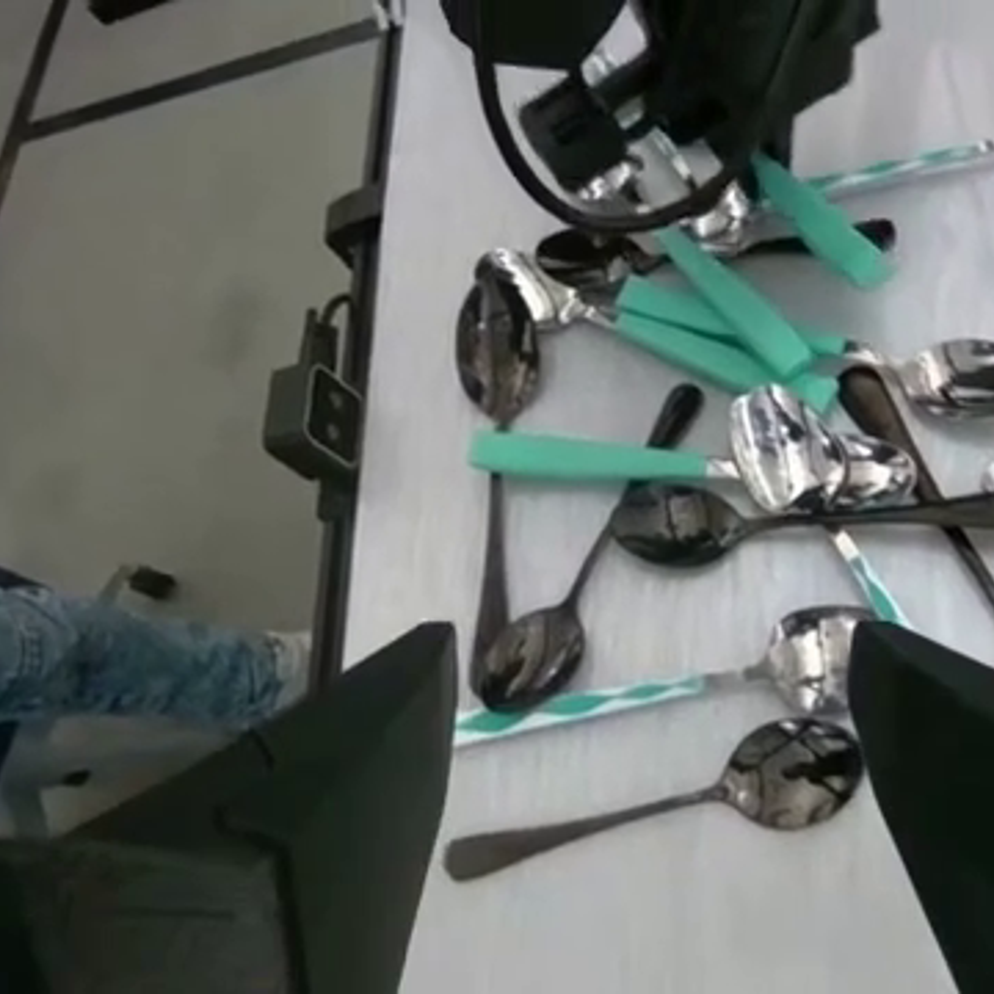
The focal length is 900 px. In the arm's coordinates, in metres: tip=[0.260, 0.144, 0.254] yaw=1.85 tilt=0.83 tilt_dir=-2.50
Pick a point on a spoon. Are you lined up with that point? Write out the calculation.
Spoon: at (791, 777)
Spot straight below the gripper: (845, 805)
Gap right in the image ≈ -0.018 m
Gap up in the image ≈ 0.010 m
Image right, in the arm's axes = (cos(yaw), sin(yaw)) = (cos(1.85), sin(1.85)) = (-0.276, 0.961)
Image up, in the arm's axes = (-sin(yaw), cos(yaw)) = (-0.961, -0.276)
Move = gap right · image right + gap up · image up = -0.018 · (-0.276, 0.961) + 0.010 · (-0.961, -0.276) = (-0.005, -0.020) m
New position = tip + move = (0.260, 0.144) + (-0.005, -0.020) = (0.255, 0.124) m
Distance to move = √((-0.005)² + (-0.020)²) = 0.021 m
Lined up (within 0.02 m)? 0.021 ≥ 0.02, so no
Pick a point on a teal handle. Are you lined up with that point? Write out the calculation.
Teal handle: at (545, 456)
Spot straight below the gripper: (845, 805)
Gap right in the image ≈ -0.113 m
Gap up in the image ≈ 0.153 m
Image right, in the arm's axes = (cos(yaw), sin(yaw)) = (cos(1.85), sin(1.85)) = (-0.276, 0.961)
Image up, in the arm's axes = (-sin(yaw), cos(yaw)) = (-0.961, -0.276)
Move = gap right · image right + gap up · image up = -0.113 · (-0.276, 0.961) + 0.153 · (-0.961, -0.276) = (-0.116, -0.151) m
New position = tip + move = (0.260, 0.144) + (-0.116, -0.151) = (0.144, -0.007) m
Distance to move = √((-0.116)² + (-0.151)²) = 0.190 m
Lined up (within 0.02 m)? 0.190 ≥ 0.02, so no
